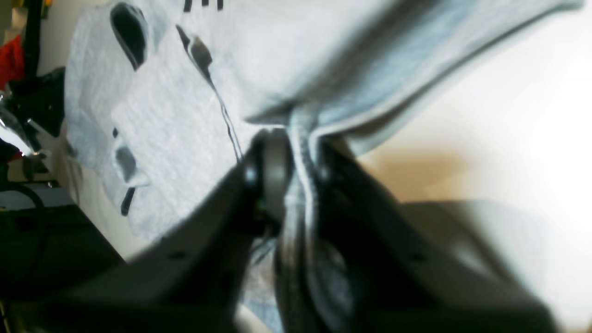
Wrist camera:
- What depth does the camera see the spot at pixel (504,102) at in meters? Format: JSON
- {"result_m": 0.076}
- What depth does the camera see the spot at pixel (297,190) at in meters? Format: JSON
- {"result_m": 0.091}
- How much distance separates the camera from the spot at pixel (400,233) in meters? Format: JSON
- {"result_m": 0.064}
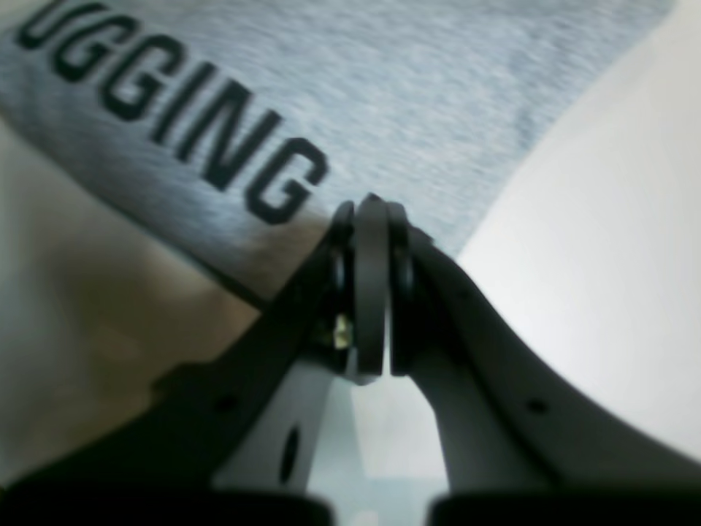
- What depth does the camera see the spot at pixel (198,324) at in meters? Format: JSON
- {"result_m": 0.176}
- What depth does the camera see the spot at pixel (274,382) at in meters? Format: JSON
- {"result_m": 0.062}
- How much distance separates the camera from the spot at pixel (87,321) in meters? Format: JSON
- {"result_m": 0.177}
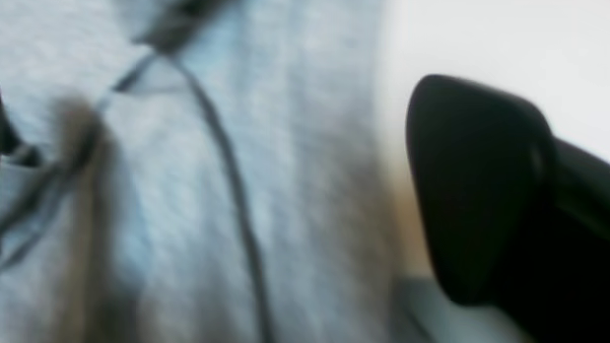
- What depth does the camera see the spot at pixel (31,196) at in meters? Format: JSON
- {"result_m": 0.146}
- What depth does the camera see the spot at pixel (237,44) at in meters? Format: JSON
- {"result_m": 0.127}
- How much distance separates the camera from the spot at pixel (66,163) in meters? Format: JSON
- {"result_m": 0.137}
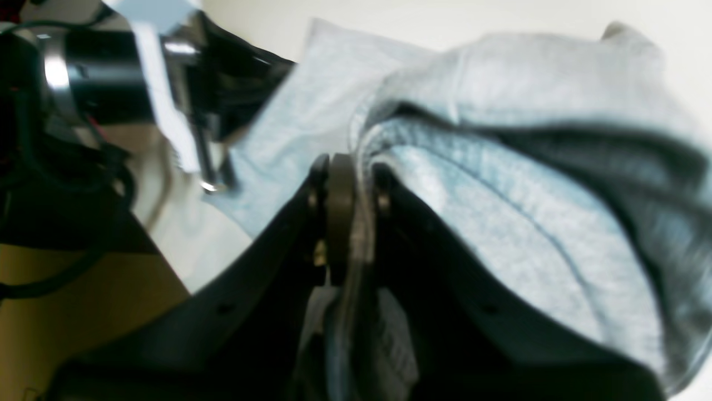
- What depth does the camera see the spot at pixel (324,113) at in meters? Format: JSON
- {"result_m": 0.214}
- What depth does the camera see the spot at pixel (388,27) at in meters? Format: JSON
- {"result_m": 0.230}
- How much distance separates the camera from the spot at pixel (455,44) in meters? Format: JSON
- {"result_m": 0.206}
